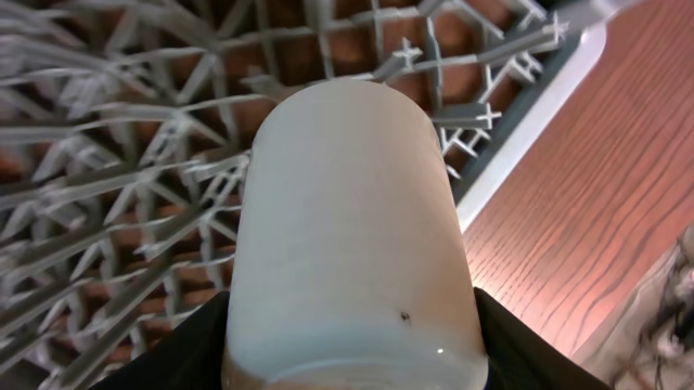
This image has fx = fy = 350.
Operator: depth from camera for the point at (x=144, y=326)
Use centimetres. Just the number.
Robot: 28.2
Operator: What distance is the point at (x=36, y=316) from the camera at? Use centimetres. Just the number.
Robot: 26.8
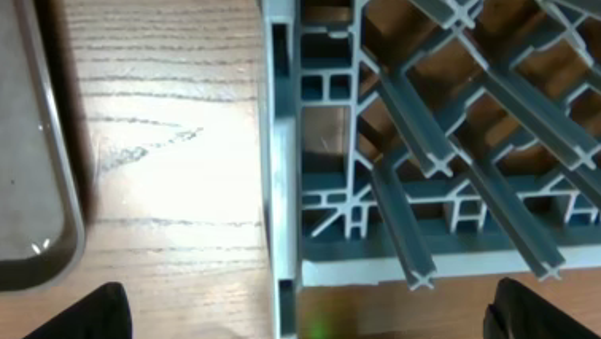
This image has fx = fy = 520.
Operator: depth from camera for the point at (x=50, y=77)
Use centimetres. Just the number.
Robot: 24.1
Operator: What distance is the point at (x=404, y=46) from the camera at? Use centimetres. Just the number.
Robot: 24.8
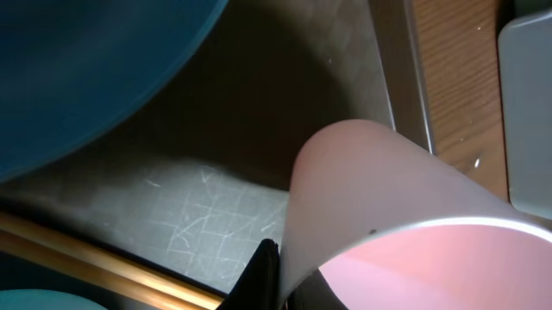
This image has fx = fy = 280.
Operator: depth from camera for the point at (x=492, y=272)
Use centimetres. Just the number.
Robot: 9.7
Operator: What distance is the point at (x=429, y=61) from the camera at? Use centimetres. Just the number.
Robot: 17.5
